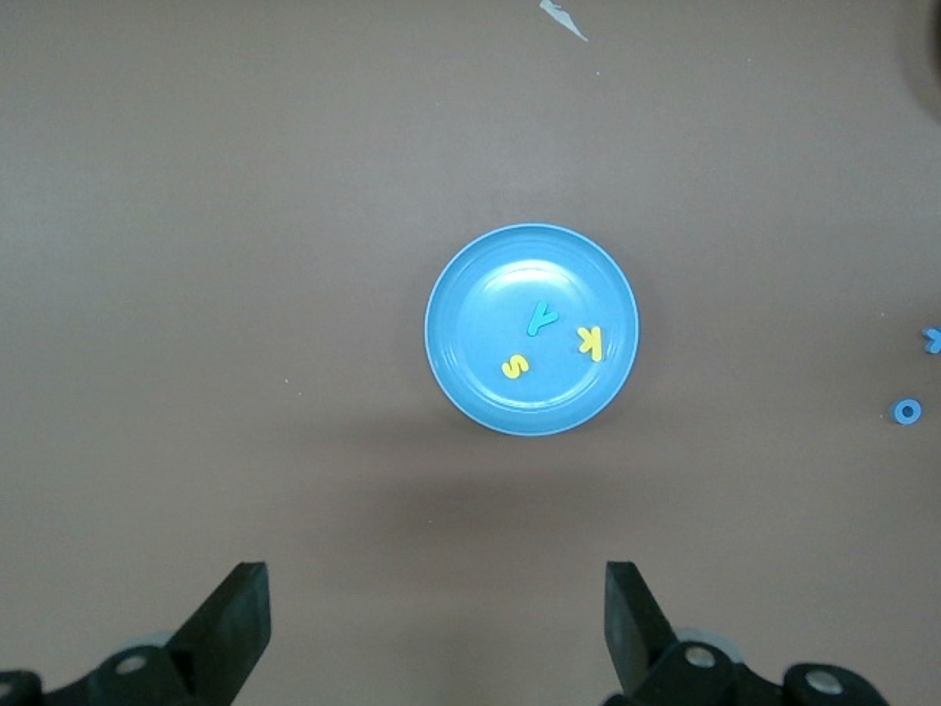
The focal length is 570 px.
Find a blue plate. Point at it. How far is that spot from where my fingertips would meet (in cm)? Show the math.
Where the fingertips would meet: at (439, 575), depth ≈ 16.4 cm
Blue plate: at (491, 289), depth ≈ 54.1 cm
Ahead = object depth - fingertip depth = 54.1 - 16.4 = 37.7 cm
Right of the fingertips ≈ 2.6 cm
Down from the fingertips ≈ -12.9 cm
Total distance = √(ahead² + right² + down²) = √(37.7² + 2.6² + (-12.9)²) = 39.9 cm
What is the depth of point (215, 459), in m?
0.578
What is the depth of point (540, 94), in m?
0.526
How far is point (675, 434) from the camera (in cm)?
56.1
